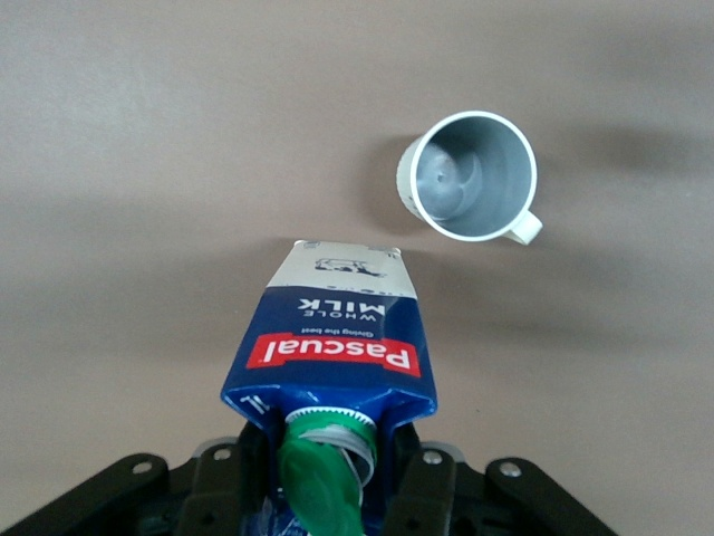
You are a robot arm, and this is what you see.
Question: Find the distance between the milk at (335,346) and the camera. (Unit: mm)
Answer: 144 mm from the camera.

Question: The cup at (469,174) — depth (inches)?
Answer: Close to 14.5 in.

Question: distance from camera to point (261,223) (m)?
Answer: Its depth is about 0.373 m.

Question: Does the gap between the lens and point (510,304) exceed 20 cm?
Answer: yep

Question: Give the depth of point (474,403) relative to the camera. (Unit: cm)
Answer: That's 41.9 cm.

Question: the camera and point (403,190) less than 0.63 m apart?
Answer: yep

